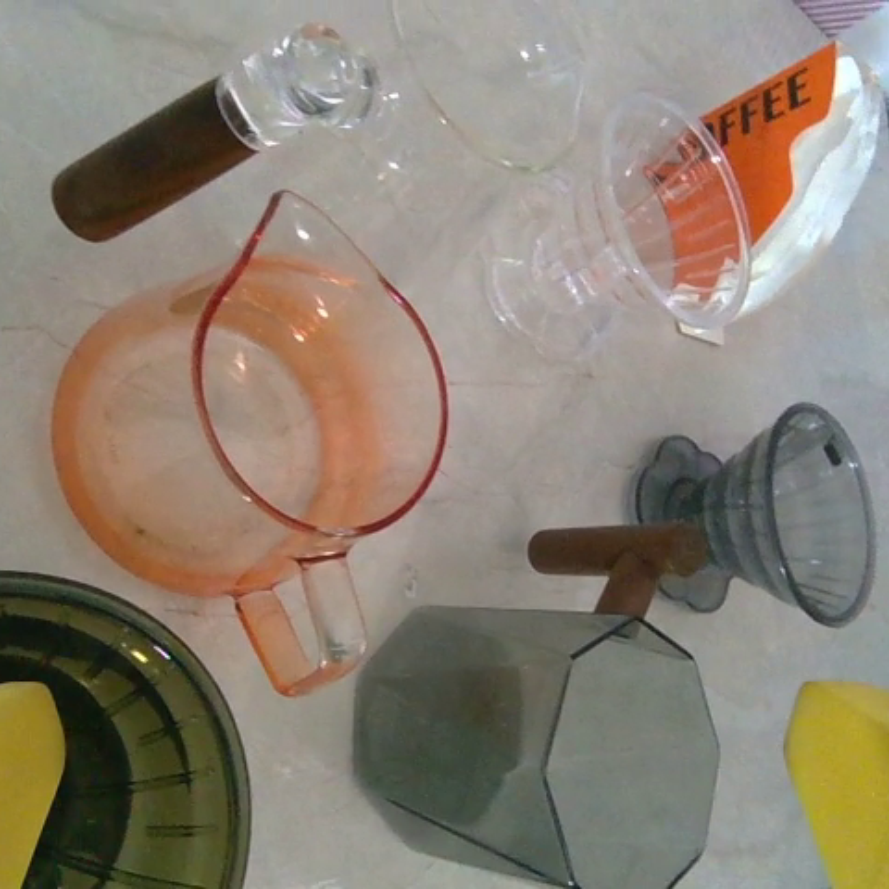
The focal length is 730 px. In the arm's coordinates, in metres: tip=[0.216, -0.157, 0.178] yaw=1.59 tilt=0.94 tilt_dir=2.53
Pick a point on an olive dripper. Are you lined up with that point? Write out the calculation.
Olive dripper: at (113, 741)
Where the gripper would land if lowered straight down: (182, 689)
Error right in the picture ≈ -0.004 m
Error up in the picture ≈ -0.013 m
Picture right, in the arm's axes = (cos(yaw), sin(yaw)) = (cos(1.59), sin(1.59)) = (-0.019, 1.000)
Picture up, in the arm's axes = (-sin(yaw), cos(yaw)) = (-1.000, -0.019)
Move = error right × picture right + error up × picture up = -0.004 × (-0.019, 1.000) + (-0.013) × (-1.000, -0.019) = (0.013, -0.004) m
Target = tip + move = (0.216, -0.157) + (0.013, -0.004) = (0.229, -0.161) m
Length of the move = √(0.013² + (-0.004)²) = 0.014 m
Lined up (within 0.02 m)? 0.014 < 0.02, so yes
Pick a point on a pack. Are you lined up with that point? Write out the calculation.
Pack: at (789, 141)
Where the gripper would land if lowered straight down: (182, 689)
Error right in the picture ≈ 0.302 m
Error up in the picture ≈ 0.264 m
Picture right, in the arm's axes = (cos(yaw), sin(yaw)) = (cos(1.59), sin(1.59)) = (-0.019, 1.000)
Picture up, in the arm's axes = (-sin(yaw), cos(yaw)) = (-1.000, -0.019)
Move = error right × picture right + error up × picture up = 0.302 × (-0.019, 1.000) + 0.264 × (-1.000, -0.019) = (-0.270, 0.297) m
Target = tip + move = (0.216, -0.157) + (-0.270, 0.297) = (-0.054, 0.140) m
Length of the move = √((-0.270)² + 0.297²) = 0.401 m
Lined up (within 0.02 m)? 0.401 ≥ 0.02, so no
